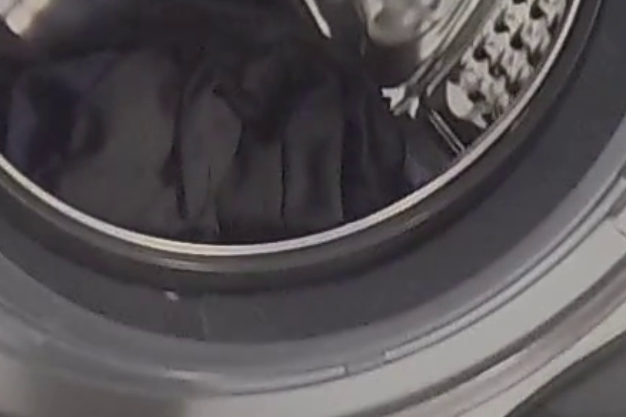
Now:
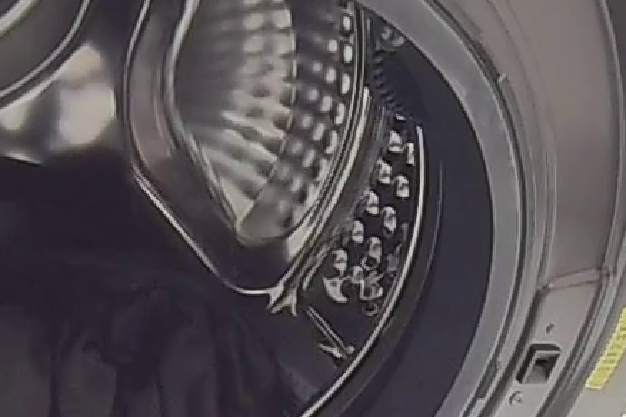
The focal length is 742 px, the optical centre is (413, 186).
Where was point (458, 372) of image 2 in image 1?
[601, 151]
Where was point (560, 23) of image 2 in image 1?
out of view
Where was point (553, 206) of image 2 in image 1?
out of view
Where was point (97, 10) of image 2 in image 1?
out of view
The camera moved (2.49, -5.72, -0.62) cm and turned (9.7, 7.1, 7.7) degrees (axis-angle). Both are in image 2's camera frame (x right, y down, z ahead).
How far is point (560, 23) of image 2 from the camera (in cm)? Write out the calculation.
In image 1: out of view, so can't triangulate
Estimated depth ~ 29.3 cm
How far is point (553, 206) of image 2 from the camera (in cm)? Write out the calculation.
In image 1: out of view, so can't triangulate
Estimated depth ~ 33.8 cm
